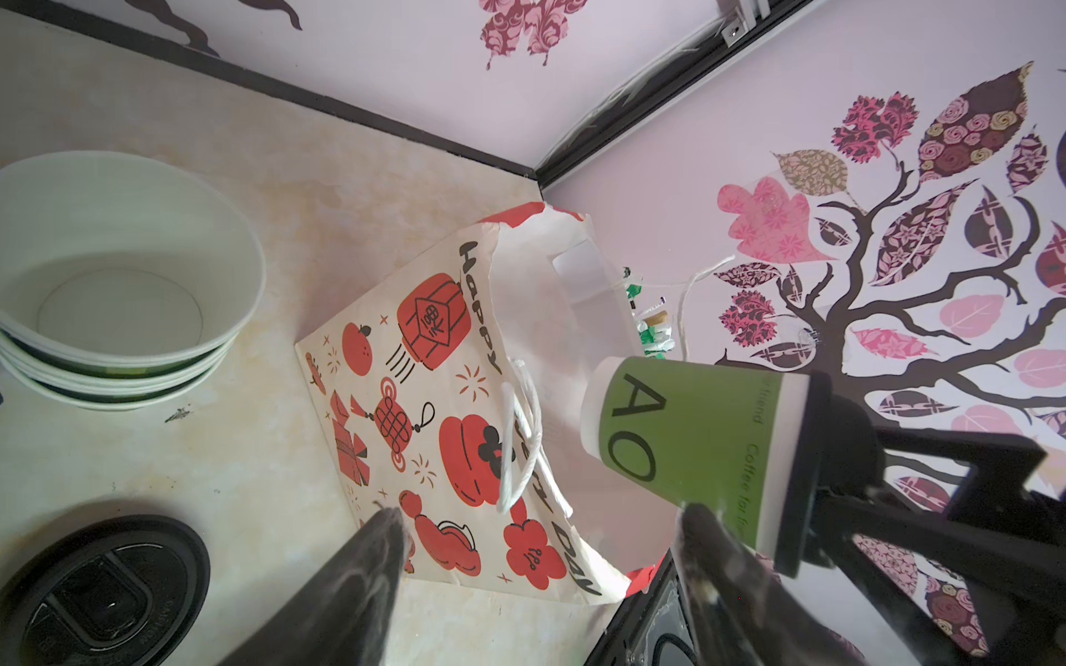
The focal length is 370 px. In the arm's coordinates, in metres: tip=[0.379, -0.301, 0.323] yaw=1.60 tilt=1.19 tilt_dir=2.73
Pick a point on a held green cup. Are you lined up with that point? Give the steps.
Held green cup: pixel (692, 445)
Going straight down, the gripper lands at: (229, 548)
Offset right in the image ≈ 0.106 m
Offset up in the image ≈ 0.037 m
Image right, in the arm's axes = (cos(yaw), sin(yaw)) = (cos(1.60), sin(1.60)) = (-0.029, 1.000)
Image up, in the arm's axes = (-sin(yaw), cos(yaw)) = (-1.000, -0.029)
Move = offset right × image right + offset up × image up = 0.106 × (-0.029, 1.000) + 0.037 × (-1.000, -0.029) = (-0.040, 0.105) m
Target = tip + move = (0.379, -0.301) + (-0.040, 0.105) = (0.339, -0.196) m
Length of the move = √((-0.040)² + 0.105²) = 0.112 m
Lined up (within 0.02 m)? 0.112 ≥ 0.02, so no
